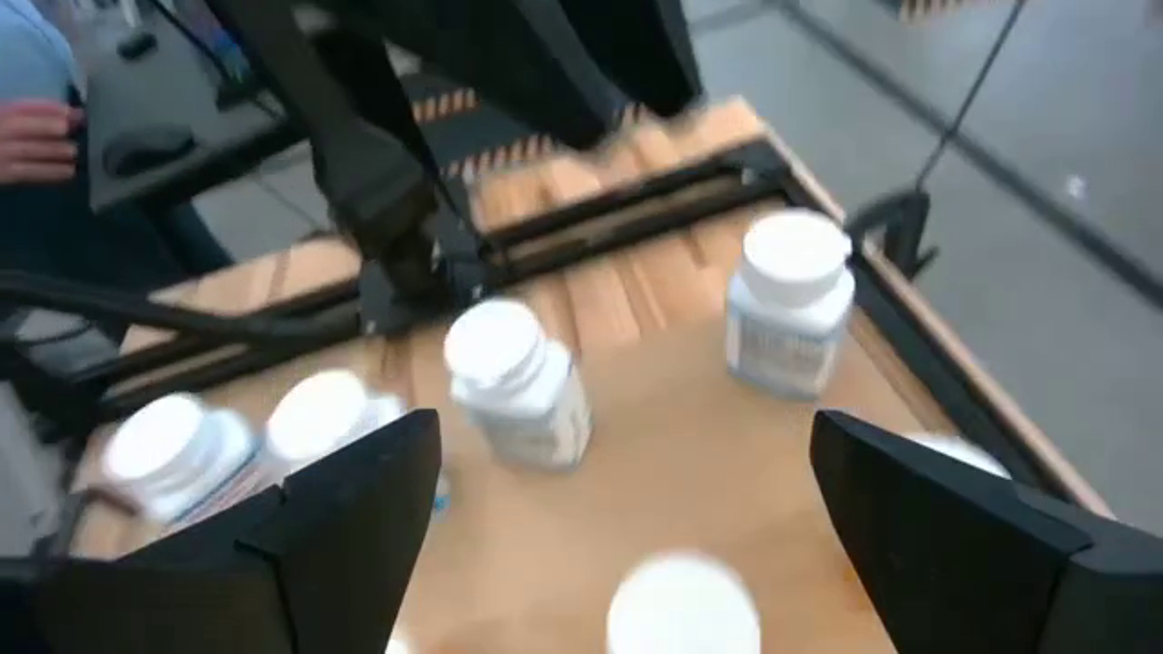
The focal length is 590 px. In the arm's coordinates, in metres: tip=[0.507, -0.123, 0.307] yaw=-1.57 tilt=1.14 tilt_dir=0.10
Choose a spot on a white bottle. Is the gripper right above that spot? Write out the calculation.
White bottle: pixel (793, 287)
Spot straight below the gripper: (677, 611)
Offset right in the image ≈ 0.061 m
Offset up in the image ≈ 0.118 m
Image right, in the arm's axes = (cos(yaw), sin(yaw)) = (cos(-1.57), sin(-1.57)) = (0.001, -1.000)
Image up, in the arm's axes = (-sin(yaw), cos(yaw)) = (1.000, 0.001)
Move = offset right * image right + offset up * image up = 0.061 * (0.001, -1.000) + 0.118 * (1.000, 0.001) = (0.118, -0.061) m
New position = tip + move = (0.507, -0.123) + (0.118, -0.061) = (0.625, -0.184) m
Length of the move = sqrt(0.118^2 + (-0.061)^2) = 0.133 m
Lined up (within 0.02 m)? 0.133 >= 0.02, so no
